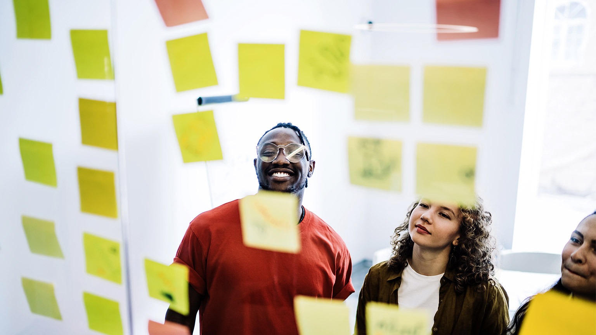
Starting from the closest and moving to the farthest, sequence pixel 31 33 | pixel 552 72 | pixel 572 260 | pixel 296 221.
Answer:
1. pixel 572 260
2. pixel 552 72
3. pixel 296 221
4. pixel 31 33

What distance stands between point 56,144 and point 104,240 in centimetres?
31

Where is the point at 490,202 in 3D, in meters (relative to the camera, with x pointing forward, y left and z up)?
(0.76, -0.38, -0.07)

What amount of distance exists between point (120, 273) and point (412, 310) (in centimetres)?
84

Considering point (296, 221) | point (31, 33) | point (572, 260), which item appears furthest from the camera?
point (31, 33)

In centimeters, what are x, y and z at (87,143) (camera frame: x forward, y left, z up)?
(113, 61, 7)

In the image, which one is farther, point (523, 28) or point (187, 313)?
point (187, 313)

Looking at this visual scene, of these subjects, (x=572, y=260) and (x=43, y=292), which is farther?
(x=43, y=292)

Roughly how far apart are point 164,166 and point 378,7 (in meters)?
0.84

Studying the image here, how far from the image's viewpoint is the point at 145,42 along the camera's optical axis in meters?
1.20

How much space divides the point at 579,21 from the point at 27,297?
1.49m

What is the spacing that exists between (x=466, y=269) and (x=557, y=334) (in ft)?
0.61

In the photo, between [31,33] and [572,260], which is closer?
[572,260]

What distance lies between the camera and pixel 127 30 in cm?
116

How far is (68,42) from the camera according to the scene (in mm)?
1081

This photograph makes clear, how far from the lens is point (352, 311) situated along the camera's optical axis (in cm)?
98

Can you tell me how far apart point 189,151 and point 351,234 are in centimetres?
47

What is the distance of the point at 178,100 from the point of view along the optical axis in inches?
50.2

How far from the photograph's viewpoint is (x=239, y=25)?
125 cm

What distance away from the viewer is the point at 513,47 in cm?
64

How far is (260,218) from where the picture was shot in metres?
0.83

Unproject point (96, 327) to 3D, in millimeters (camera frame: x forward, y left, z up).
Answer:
(1151, 594, -474)

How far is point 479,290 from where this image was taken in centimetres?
73
